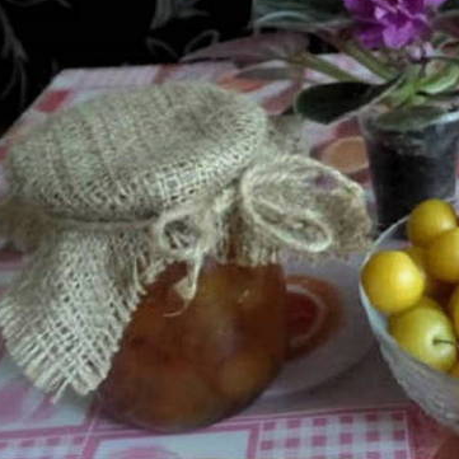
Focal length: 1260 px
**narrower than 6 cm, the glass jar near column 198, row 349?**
No

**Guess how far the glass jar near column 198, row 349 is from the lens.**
64.2 cm

